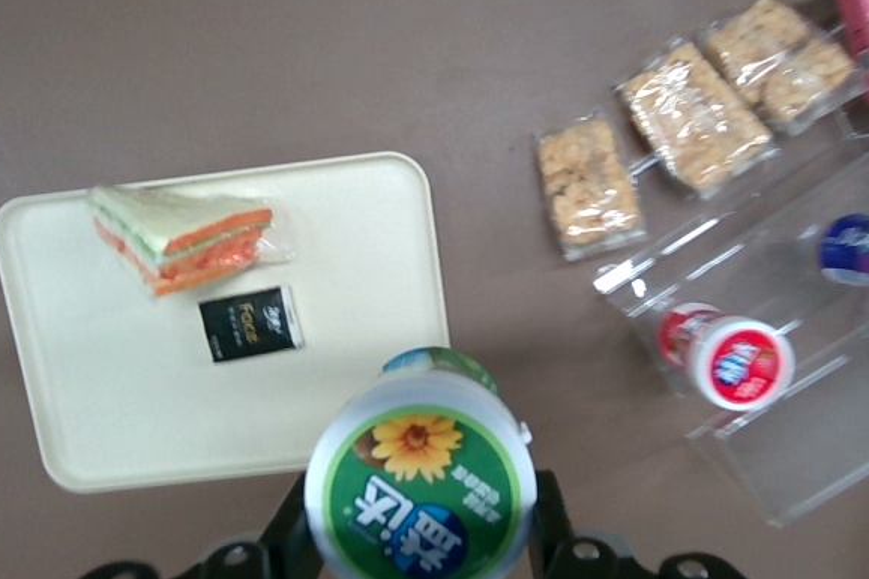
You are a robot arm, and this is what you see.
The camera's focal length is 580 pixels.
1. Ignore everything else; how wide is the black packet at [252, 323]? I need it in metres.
0.053 metres or so.
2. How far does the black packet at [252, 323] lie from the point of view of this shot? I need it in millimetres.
The depth is 481 millimetres.
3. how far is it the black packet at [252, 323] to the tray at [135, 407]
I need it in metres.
It comes to 0.150 metres.
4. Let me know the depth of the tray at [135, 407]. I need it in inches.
That's 20.5 inches.
